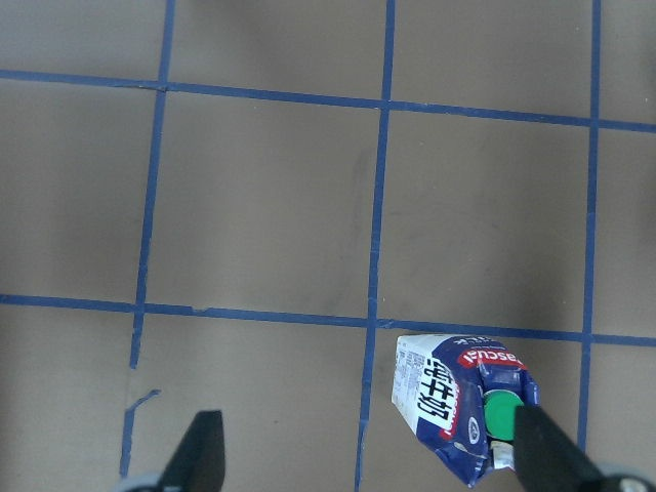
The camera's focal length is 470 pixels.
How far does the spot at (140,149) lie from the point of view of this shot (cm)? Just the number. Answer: 50.9
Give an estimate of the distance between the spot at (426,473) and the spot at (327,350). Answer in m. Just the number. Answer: 0.169
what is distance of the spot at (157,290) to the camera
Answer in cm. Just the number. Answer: 50.3
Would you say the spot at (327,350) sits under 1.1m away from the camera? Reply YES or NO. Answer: YES
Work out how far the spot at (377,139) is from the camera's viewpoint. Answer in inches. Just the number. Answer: 20.5
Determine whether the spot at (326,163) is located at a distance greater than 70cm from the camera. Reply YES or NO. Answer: NO
